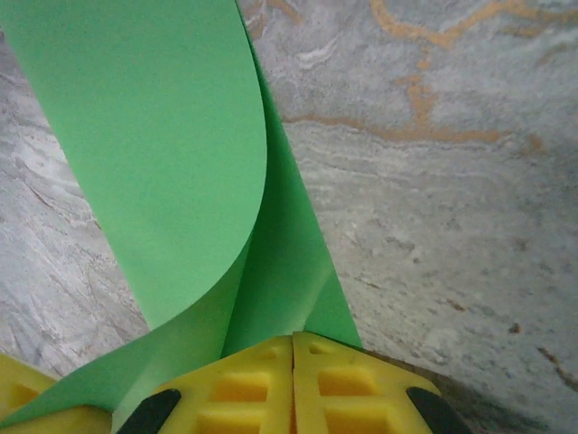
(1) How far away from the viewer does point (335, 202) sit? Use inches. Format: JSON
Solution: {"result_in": 2.9}
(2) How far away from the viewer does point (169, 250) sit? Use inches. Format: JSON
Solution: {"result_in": 4.6}
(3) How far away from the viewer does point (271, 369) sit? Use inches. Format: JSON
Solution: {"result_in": 2.8}
